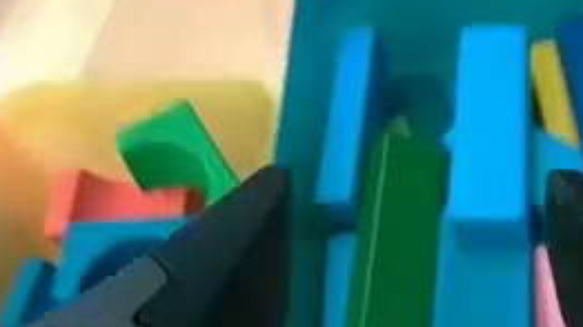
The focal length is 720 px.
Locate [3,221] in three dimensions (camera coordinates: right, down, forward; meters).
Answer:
(-0.112, 0.022, 0.294)

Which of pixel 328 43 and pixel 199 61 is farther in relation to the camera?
pixel 199 61

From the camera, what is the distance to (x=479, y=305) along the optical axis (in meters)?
0.218

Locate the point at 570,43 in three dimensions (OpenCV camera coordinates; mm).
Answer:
(102, -43, 253)

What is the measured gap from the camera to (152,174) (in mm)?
268

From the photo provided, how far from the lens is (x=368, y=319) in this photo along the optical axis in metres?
0.221

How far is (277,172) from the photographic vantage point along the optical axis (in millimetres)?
105

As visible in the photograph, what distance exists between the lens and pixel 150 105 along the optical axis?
0.271m

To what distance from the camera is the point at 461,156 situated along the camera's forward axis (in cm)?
23.0

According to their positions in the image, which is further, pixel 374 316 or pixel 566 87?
pixel 566 87

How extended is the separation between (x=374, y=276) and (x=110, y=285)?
163 mm

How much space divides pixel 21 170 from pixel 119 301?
0.823 ft

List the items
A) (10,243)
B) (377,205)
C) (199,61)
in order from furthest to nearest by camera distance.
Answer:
(199,61), (10,243), (377,205)

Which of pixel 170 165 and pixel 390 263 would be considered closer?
pixel 390 263

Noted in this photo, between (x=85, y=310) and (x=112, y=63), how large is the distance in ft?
1.058

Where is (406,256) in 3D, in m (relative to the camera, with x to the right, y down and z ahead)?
(0.037, 0.029, 0.231)

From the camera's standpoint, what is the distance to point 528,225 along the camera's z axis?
21.8 cm

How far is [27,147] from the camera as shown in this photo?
0.990 feet

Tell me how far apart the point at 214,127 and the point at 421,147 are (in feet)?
0.249

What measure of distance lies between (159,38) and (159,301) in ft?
1.044

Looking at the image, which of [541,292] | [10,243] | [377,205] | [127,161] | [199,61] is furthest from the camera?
[199,61]

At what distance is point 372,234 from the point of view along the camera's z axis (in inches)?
9.18

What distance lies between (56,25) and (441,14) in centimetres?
23.1
